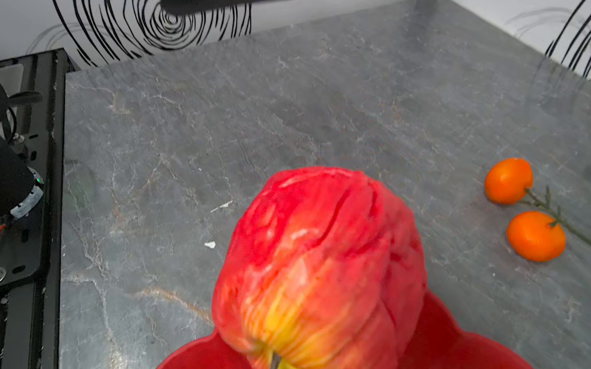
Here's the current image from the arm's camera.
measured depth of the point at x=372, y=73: 49 centimetres
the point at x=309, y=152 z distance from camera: 38 centimetres
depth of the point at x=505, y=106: 45 centimetres
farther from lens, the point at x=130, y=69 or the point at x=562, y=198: The point at x=130, y=69
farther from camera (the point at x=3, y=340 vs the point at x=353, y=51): The point at x=353, y=51
